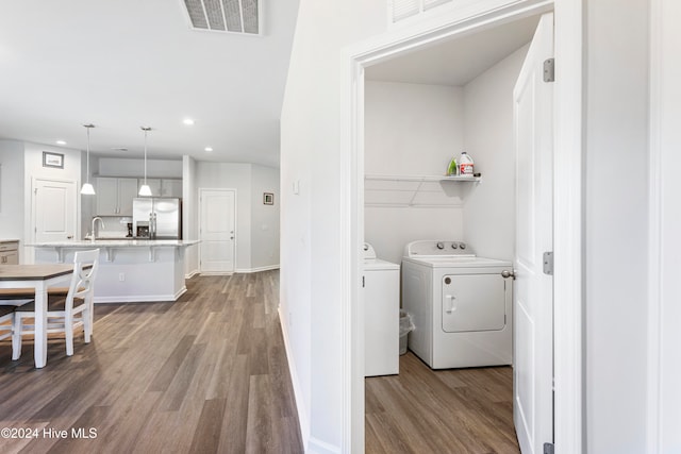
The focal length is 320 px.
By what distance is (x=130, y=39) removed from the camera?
2.63 meters

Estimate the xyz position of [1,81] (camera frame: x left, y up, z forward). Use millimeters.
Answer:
(3595, 1547, 3430)

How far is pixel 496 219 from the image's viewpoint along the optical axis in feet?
9.60

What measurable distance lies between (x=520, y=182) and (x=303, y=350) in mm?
1582

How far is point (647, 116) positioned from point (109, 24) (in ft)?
10.7

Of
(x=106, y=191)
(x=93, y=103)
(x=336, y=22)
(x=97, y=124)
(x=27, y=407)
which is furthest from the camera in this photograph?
(x=106, y=191)

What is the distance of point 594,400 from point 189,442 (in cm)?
189

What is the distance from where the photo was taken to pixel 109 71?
3.20 meters

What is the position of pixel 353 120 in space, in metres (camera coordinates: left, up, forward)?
(-0.06, 0.48, 1.45)

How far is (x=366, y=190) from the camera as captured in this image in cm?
324

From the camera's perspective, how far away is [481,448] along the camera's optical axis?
1.73 meters

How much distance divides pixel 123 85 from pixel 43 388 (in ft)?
9.76

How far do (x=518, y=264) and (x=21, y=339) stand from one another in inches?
170

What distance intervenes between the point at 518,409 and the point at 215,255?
7.20 m

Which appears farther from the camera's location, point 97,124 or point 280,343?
point 97,124

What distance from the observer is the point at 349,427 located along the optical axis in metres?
1.44

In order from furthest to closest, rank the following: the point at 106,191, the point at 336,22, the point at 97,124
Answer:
the point at 106,191
the point at 97,124
the point at 336,22

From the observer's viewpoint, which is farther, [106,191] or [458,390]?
[106,191]

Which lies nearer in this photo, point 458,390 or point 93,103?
point 458,390

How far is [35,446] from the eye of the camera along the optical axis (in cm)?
172

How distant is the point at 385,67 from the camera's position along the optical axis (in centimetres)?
298

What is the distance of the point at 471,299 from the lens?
8.91ft

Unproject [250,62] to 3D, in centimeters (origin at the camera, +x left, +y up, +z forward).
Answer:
(84, 154, 303)
